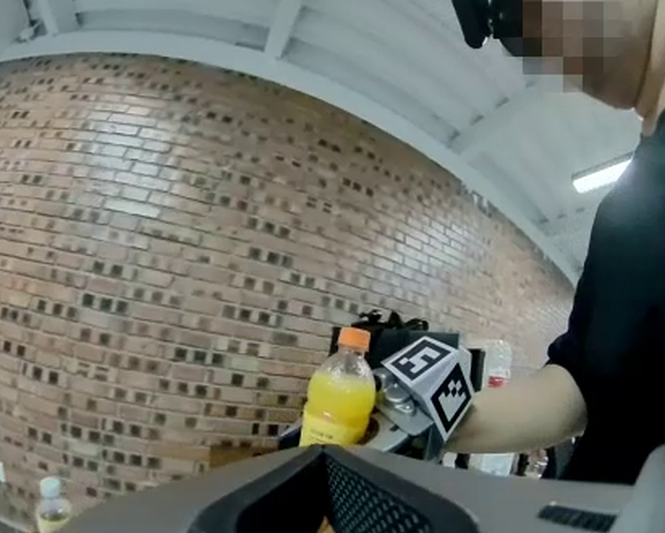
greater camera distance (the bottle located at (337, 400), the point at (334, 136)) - the point at (334, 136)
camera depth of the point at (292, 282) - 100.7cm
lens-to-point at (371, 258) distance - 121.8cm
